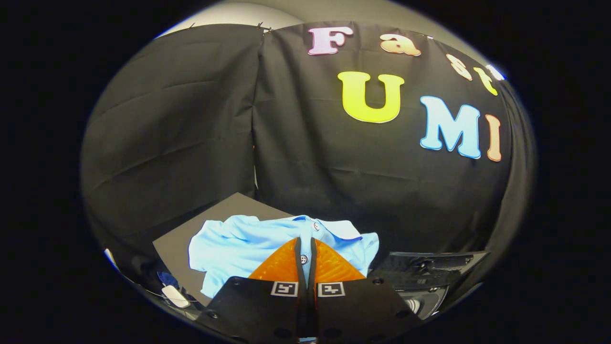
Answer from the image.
Between the spot at pixel [279, 154] and the spot at pixel [416, 152], the nearer to the camera turns out to be the spot at pixel [416, 152].
From the viewpoint of this photo, the spot at pixel [366, 77] is 58.6 centimeters away.
In camera coordinates, the spot at pixel [241, 165] has a depth of 81.6 centimeters.
Taking the spot at pixel [266, 268] as the reference, the spot at pixel [216, 103] is farther away by 49.8 centimeters.
The spot at pixel [252, 136] lies at roughly 82.2 centimeters from the camera.
